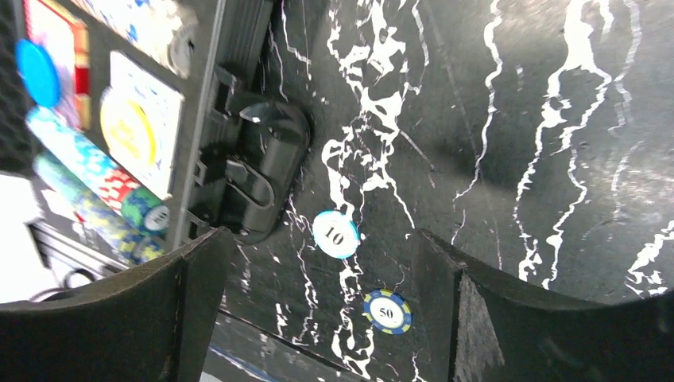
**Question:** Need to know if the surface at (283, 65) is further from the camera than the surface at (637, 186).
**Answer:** yes

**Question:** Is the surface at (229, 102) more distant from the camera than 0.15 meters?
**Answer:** yes

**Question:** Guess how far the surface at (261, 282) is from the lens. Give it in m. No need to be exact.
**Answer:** 0.34 meters

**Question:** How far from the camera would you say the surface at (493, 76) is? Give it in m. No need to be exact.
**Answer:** 0.18 meters

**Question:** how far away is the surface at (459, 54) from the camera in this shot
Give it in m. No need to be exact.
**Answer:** 0.19 meters

